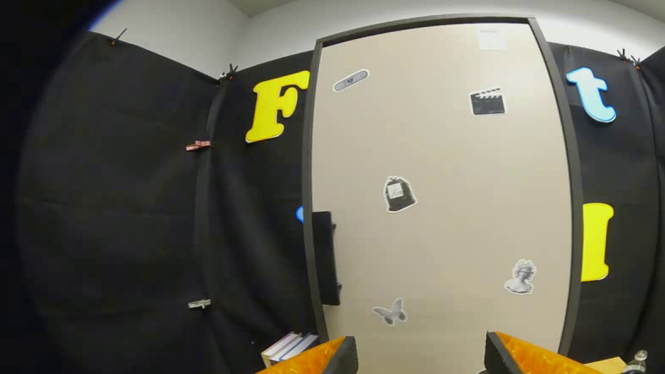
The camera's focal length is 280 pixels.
Work out which of the surface at <226, 304> and the cabinet at <446, 226> is closer to the camera. Answer: the cabinet at <446, 226>
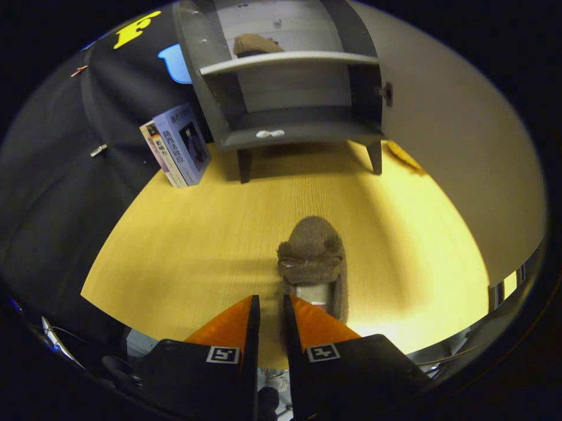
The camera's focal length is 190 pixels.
Work out which of the surface at <383, 179> and the yellow wood-grain table at <194, 251> is closer to the camera. Answer: the yellow wood-grain table at <194, 251>
